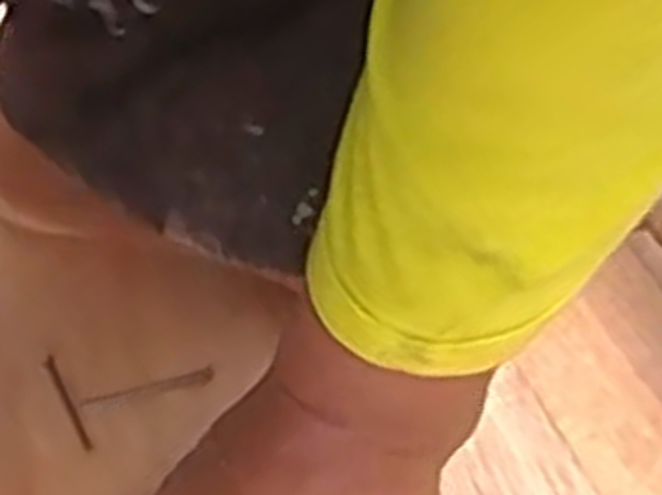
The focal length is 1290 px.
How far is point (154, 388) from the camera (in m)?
0.493
